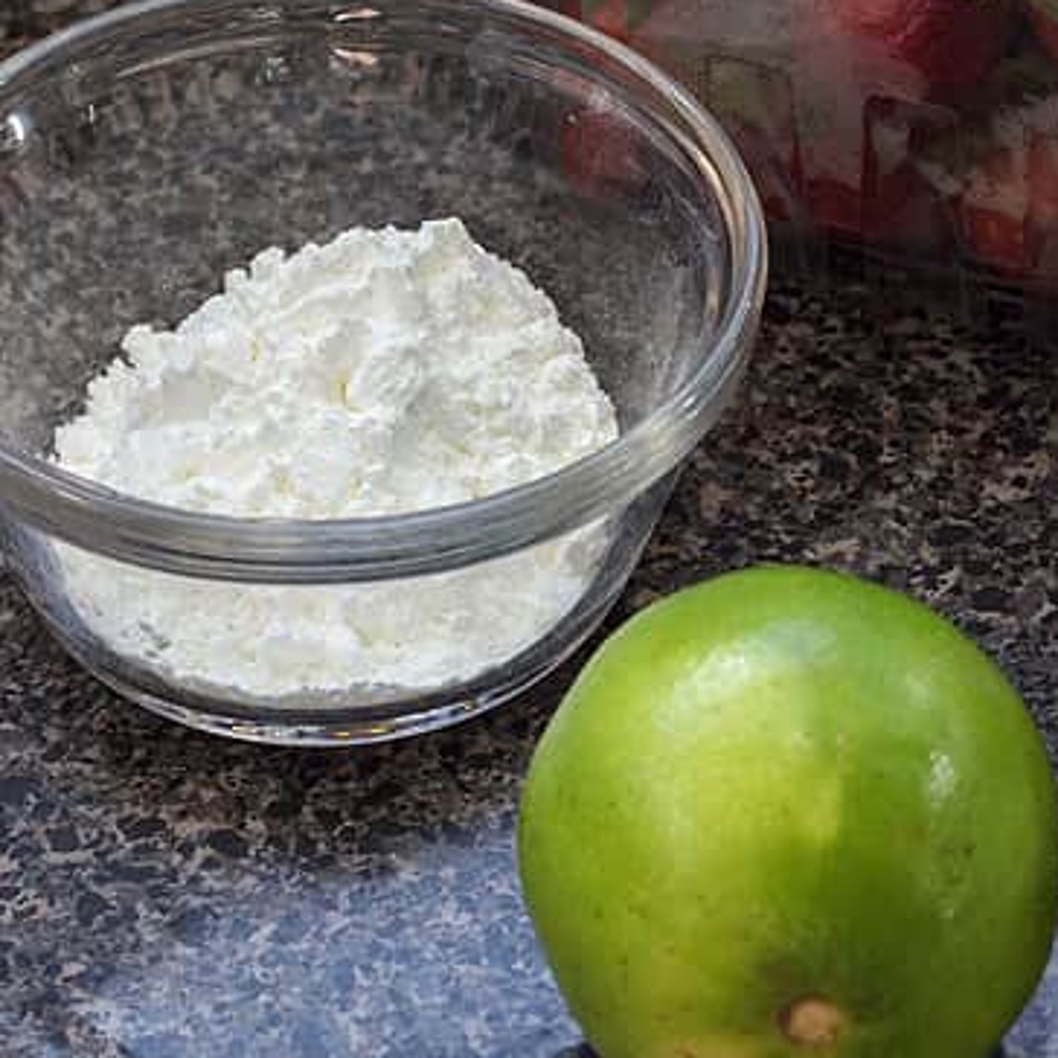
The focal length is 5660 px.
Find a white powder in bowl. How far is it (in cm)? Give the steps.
Position in the image: (338, 443)
Edge pixels: (79, 611), (565, 332)
Apparent size = √((565 − 79)² + (611 − 332)²) = 560 px
Real size ≈ 6.0 cm
Distance from the camera = focal length × real size ÷ apparent size = 5660 × 6.0 ÷ 560 = 60.6 cm
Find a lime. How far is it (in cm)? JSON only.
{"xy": [789, 850], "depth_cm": 53.4}
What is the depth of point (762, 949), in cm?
53.4
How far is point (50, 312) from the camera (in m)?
0.64
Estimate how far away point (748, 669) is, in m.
0.55
